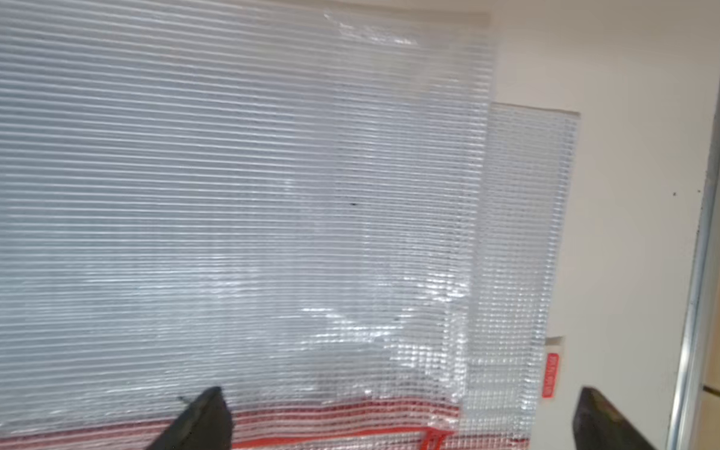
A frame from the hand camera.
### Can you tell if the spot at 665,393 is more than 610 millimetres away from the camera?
No.

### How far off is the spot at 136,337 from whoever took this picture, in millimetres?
Roughly 180 millimetres.

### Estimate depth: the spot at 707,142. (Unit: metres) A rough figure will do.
The spot at 707,142 sits about 0.22 metres away.

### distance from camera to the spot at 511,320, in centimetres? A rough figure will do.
It's 21 centimetres away.

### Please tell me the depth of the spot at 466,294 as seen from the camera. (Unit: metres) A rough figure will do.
0.20 metres or so.

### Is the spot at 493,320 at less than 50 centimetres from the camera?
Yes.

